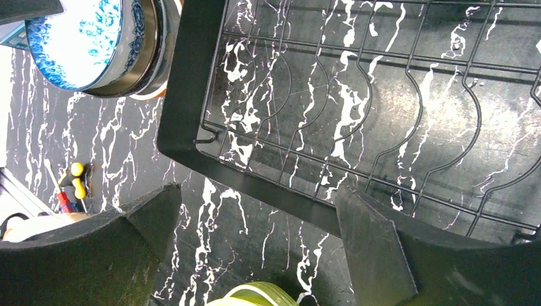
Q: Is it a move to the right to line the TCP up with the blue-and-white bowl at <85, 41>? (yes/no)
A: No
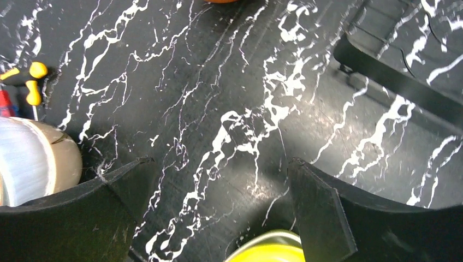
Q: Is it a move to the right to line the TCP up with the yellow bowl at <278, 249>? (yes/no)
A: Yes
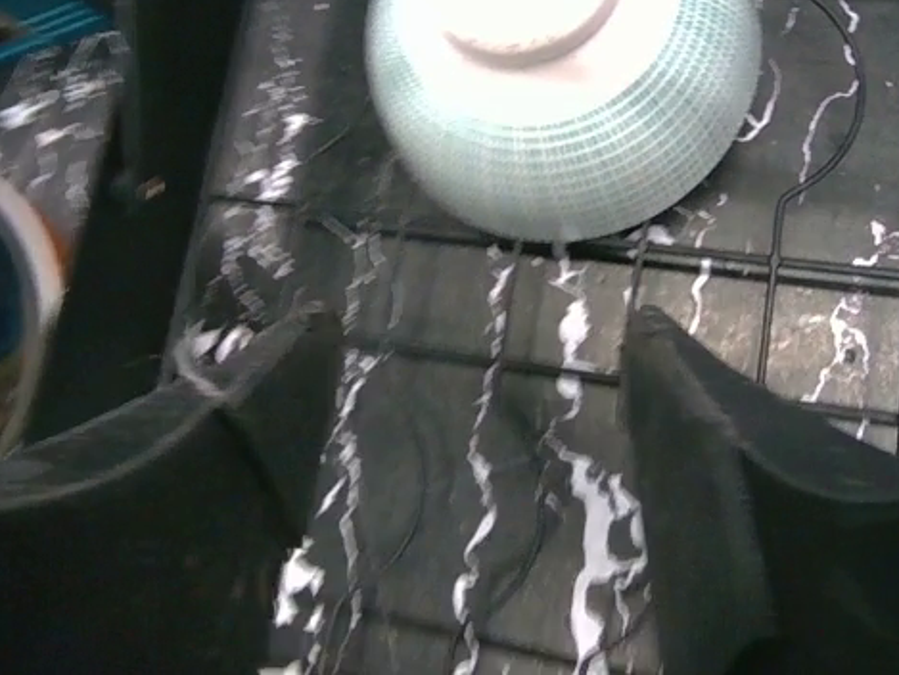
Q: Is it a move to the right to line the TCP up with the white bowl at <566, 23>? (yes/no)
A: Yes
